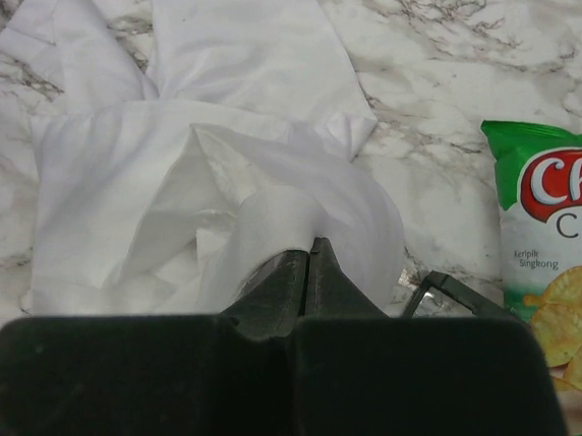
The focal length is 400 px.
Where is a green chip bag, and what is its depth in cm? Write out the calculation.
Pixel: (573, 191)
Endpoints: (566, 131), (566, 381)
Size in the image = 381 - 131 = 250 px
Physical size ≈ 19.4 cm
Distance from the camera = focal length · physical size / size in the image = 400 · 19.4 / 250 = 31.0 cm
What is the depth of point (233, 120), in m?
0.357
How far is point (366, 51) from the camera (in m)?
0.415
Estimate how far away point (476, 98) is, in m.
0.400
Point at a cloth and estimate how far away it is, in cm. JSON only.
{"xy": [190, 169], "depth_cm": 32.4}
